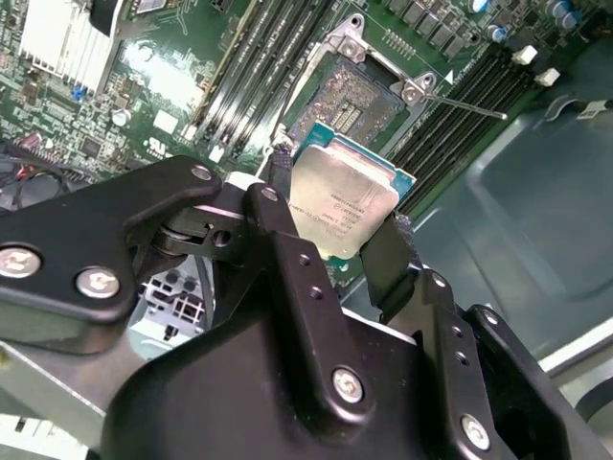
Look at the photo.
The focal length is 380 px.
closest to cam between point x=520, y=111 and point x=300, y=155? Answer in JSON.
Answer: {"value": "point x=300, y=155"}
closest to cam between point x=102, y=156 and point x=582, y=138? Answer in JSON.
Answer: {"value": "point x=582, y=138"}
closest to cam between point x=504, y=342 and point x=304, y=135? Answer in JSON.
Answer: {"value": "point x=504, y=342"}
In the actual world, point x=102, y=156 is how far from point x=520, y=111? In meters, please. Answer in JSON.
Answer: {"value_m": 0.279}
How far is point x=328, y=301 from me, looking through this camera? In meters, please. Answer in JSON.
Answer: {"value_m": 0.078}
